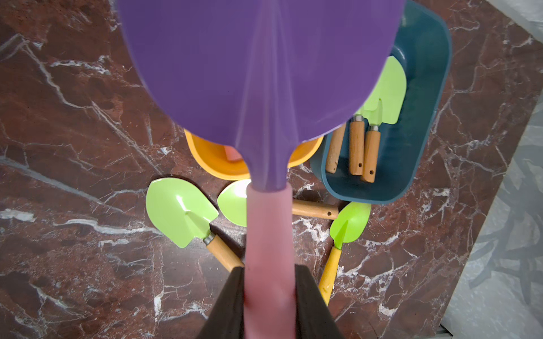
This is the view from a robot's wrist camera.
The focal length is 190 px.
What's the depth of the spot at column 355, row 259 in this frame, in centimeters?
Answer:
39.4 centimeters
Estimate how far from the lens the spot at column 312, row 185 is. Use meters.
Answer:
0.330 meters
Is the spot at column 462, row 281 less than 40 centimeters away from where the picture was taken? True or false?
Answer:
false
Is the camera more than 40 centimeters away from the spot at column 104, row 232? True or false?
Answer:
false
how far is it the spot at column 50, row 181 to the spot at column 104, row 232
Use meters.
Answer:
0.084 meters
